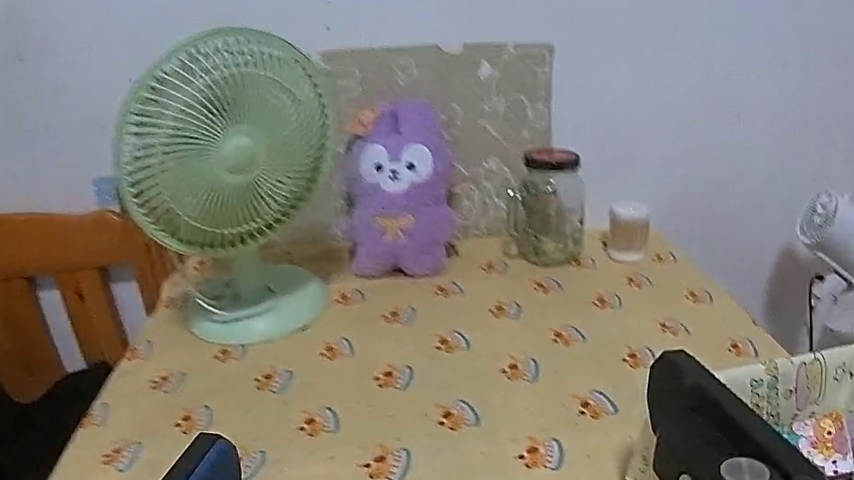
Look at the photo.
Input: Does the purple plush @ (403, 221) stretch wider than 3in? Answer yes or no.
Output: Yes.
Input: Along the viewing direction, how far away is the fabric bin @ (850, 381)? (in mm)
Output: 347mm.
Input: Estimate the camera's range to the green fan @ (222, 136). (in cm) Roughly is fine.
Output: 44cm.
